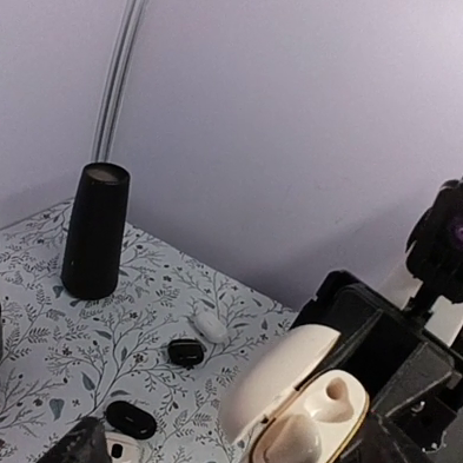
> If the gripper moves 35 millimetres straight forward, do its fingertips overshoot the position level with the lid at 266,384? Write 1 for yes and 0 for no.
1
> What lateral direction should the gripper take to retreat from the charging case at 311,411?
left
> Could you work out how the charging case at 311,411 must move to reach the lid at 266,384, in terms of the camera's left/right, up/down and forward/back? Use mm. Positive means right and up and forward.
[-16, 15, -12]
